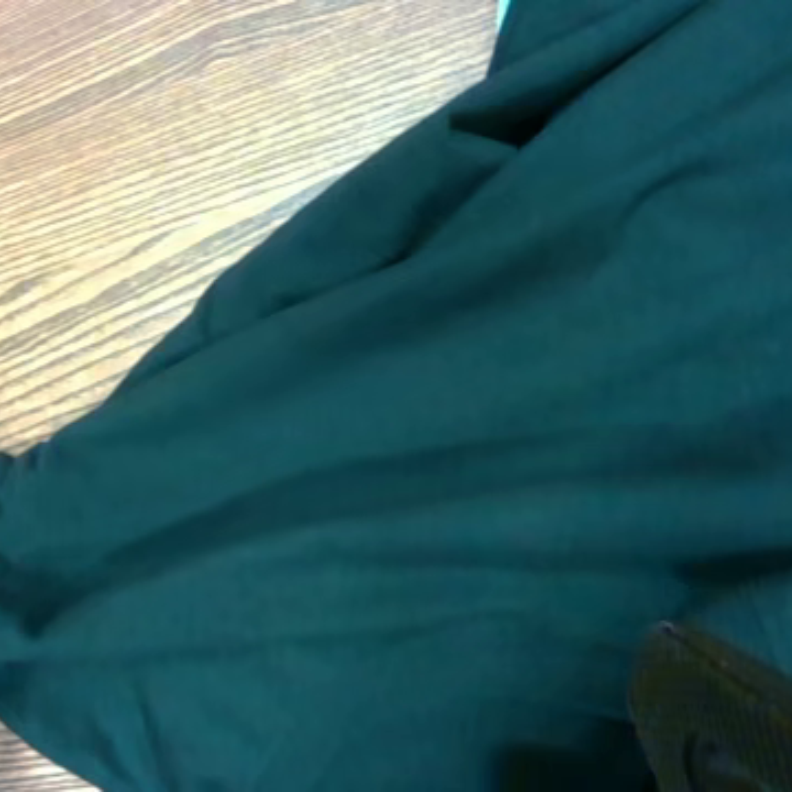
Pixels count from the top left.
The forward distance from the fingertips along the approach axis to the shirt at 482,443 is 162 mm.
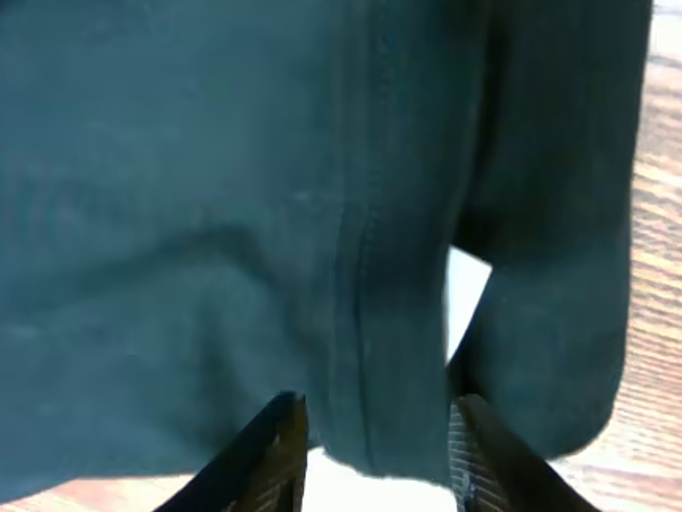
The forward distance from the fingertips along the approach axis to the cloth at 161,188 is 83 mm.
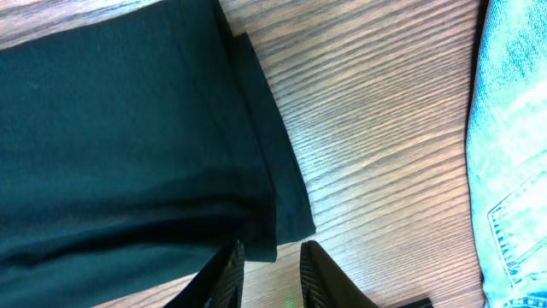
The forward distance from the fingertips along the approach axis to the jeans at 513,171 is 108 mm.
